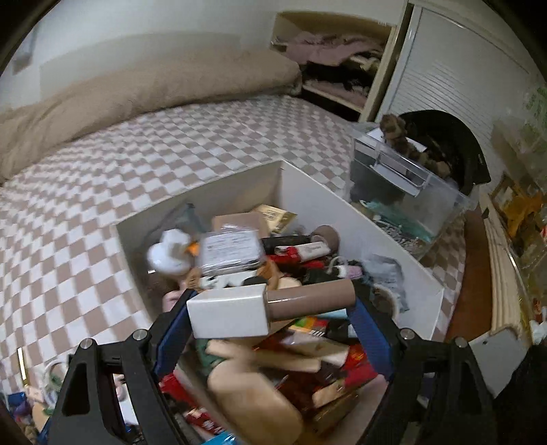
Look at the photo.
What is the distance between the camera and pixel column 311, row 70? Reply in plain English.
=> It's about 97.2 cm away.
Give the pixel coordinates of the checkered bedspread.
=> column 102, row 191
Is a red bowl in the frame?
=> no
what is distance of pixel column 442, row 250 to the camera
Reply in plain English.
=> Somewhere near 39.2 cm.
